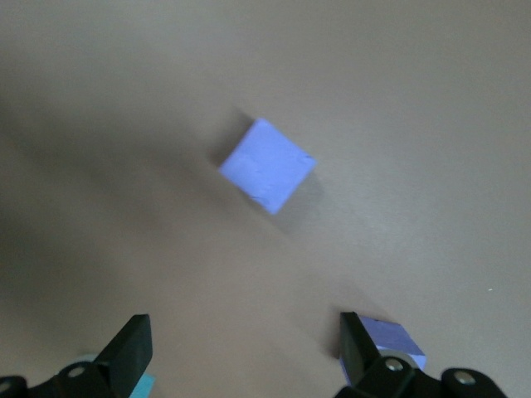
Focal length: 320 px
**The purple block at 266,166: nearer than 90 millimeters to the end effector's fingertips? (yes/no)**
no

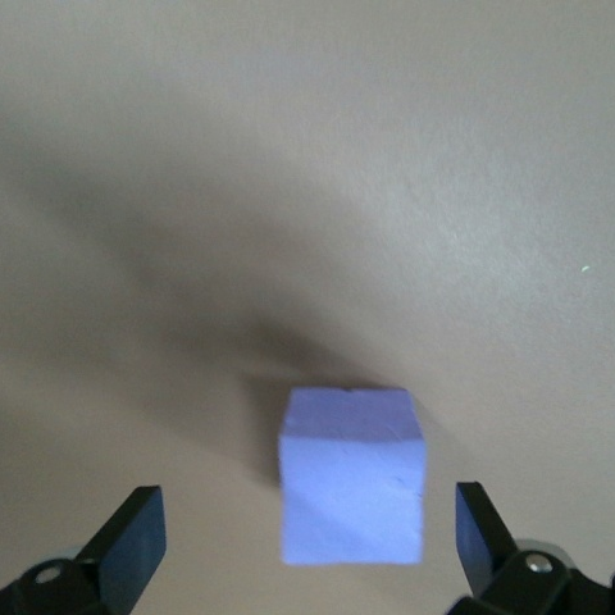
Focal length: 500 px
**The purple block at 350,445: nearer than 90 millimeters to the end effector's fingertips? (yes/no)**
yes

